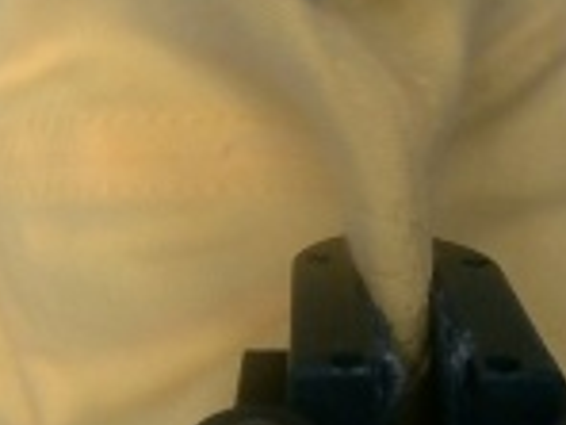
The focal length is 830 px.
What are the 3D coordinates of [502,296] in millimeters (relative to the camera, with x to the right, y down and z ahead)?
(25, 10, 92)

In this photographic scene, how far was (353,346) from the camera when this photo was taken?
82 millimetres

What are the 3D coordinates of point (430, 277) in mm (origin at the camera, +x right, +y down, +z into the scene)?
(17, 8, 98)

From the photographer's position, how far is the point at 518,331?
0.084m

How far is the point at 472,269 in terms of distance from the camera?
0.100 meters

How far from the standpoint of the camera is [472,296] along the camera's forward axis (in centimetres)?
9.2

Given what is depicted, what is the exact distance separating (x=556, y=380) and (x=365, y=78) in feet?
0.131

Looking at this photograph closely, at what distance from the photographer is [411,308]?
0.094 m

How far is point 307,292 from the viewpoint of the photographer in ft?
0.308

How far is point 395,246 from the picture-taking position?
95 mm

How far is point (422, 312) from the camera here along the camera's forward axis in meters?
0.095

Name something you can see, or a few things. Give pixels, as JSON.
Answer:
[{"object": "yellow hat", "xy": [128, 158]}]
